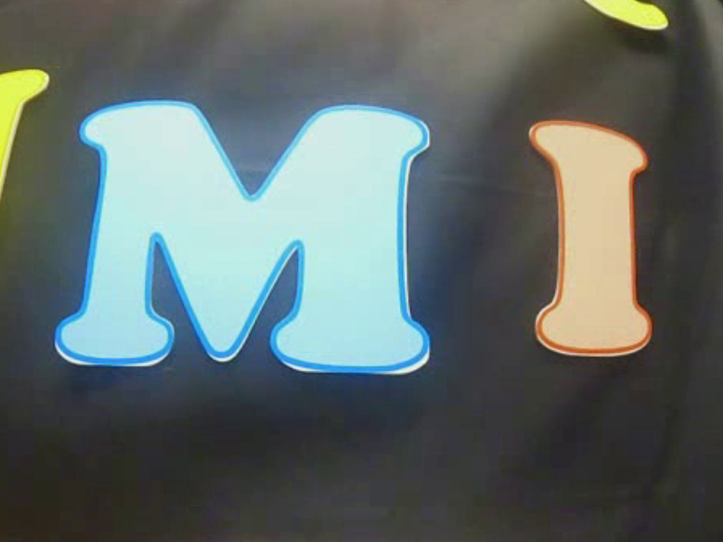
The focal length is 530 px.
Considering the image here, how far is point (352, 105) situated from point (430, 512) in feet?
1.561

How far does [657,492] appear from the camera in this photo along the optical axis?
50.5 centimetres

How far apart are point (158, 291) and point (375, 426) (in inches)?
9.81

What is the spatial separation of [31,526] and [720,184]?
97.3cm

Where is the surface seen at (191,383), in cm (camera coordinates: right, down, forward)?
(-15.6, 11.3, 44.1)

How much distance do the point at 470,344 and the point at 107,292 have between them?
35.3 cm

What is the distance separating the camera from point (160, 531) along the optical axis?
1.374 ft

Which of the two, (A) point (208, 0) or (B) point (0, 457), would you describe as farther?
(A) point (208, 0)

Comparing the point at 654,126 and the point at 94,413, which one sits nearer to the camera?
the point at 94,413

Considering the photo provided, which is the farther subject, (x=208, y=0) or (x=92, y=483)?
(x=208, y=0)

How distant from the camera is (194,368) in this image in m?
0.442

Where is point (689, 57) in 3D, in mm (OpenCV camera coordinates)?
(501, -413, 617)

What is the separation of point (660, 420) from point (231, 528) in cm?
51.0

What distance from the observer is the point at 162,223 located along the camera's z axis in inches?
17.81

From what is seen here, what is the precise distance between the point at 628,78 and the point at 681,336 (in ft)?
1.272

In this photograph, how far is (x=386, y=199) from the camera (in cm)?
48.7

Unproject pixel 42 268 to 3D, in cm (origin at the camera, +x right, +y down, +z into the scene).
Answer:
(-31.1, -1.8, 44.1)

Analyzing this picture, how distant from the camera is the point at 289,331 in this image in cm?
45.5

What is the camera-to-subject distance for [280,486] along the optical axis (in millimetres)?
444

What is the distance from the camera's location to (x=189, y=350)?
0.443 m

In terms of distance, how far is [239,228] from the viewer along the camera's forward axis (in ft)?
1.510
